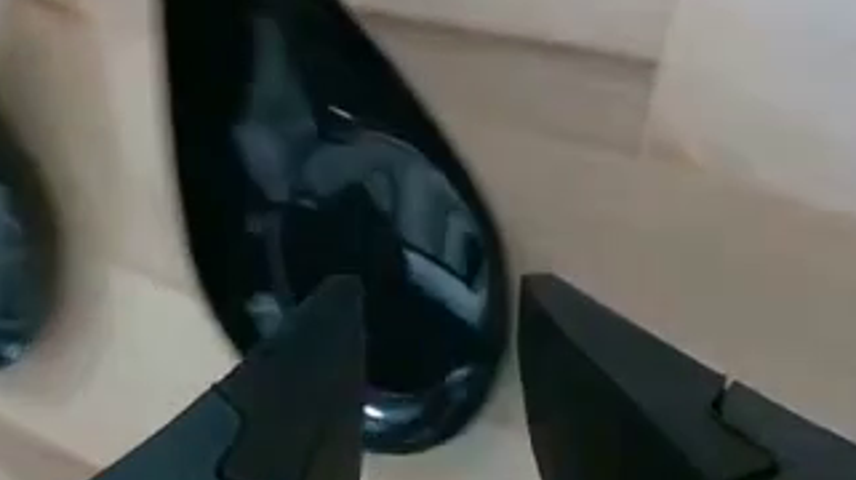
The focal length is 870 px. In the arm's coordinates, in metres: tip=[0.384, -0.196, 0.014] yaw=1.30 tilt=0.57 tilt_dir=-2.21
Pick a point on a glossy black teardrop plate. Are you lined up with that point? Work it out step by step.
Glossy black teardrop plate: at (324, 180)
Where the gripper would land: (489, 300)
Offset right in the picture ≈ -0.022 m
Offset up in the picture ≈ 0.016 m
Picture right, in the arm's axes = (cos(yaw), sin(yaw)) = (cos(1.30), sin(1.30)) = (0.267, 0.964)
Picture up, in the arm's axes = (-sin(yaw), cos(yaw)) = (-0.964, 0.267)
Move = offset right × picture right + offset up × picture up = -0.022 × (0.267, 0.964) + 0.016 × (-0.964, 0.267) = (-0.021, -0.017) m
New position = tip + move = (0.384, -0.196) + (-0.021, -0.017) = (0.363, -0.213) m
Distance to move = √((-0.021)² + (-0.017)²) = 0.027 m
Lined up (within 0.02 m)? 0.027 ≥ 0.02, so no
